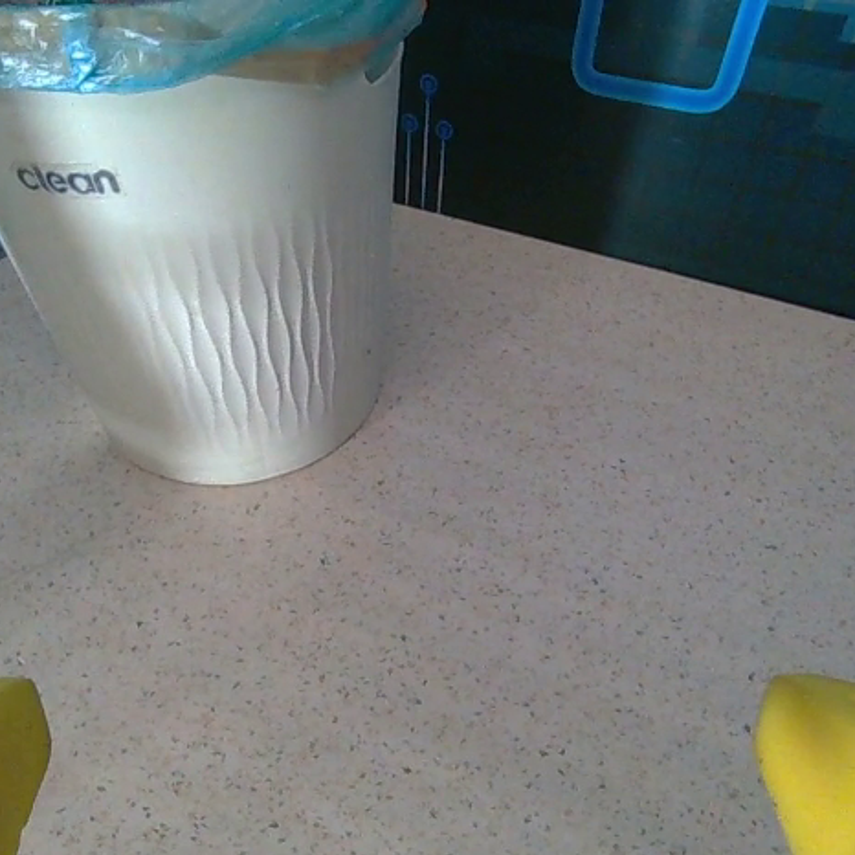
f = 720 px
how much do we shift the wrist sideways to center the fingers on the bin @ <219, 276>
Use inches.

left by 3.5

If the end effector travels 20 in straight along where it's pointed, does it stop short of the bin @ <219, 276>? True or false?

False.

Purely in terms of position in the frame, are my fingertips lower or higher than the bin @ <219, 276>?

Lower.

